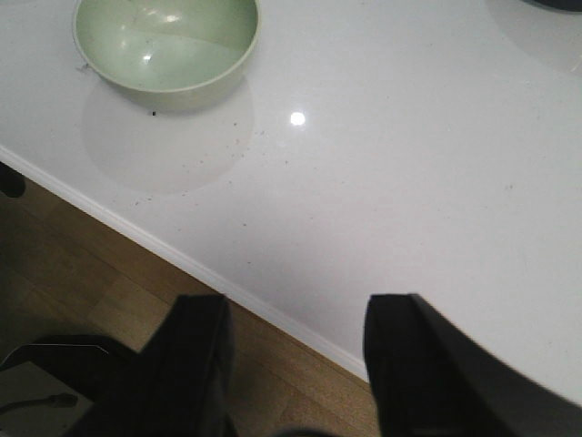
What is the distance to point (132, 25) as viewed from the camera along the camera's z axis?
369 mm

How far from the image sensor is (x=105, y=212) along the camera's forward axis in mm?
327

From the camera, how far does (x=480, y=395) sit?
0.072 metres

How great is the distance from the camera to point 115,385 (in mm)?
80

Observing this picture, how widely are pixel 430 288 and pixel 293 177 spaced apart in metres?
0.129

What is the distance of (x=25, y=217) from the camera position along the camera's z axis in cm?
106.6

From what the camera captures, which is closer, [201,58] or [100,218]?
[100,218]

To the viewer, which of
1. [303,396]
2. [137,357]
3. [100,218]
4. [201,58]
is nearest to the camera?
[137,357]

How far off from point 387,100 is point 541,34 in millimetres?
171

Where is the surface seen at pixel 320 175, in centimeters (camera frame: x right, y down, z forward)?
(2.5, -2.5, 34.9)

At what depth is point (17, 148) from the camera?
1.123 ft

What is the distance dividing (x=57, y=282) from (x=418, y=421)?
1.090 m

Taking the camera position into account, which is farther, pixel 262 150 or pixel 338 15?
pixel 338 15

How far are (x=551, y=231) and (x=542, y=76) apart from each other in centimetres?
14.9

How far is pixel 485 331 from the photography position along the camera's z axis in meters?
0.310

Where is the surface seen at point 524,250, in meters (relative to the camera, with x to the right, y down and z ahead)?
(0.175, 0.032, 0.334)

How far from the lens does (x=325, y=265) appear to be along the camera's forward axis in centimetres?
32.1

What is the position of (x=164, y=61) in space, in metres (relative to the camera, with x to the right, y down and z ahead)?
(-0.104, -0.122, 0.376)

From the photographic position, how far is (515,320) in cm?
31.4

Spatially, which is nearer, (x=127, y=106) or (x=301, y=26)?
(x=127, y=106)

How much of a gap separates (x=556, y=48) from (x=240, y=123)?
29.9cm

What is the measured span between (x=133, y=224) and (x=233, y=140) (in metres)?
0.100

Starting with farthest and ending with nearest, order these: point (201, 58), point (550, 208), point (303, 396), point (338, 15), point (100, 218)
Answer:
point (303, 396) → point (338, 15) → point (201, 58) → point (550, 208) → point (100, 218)
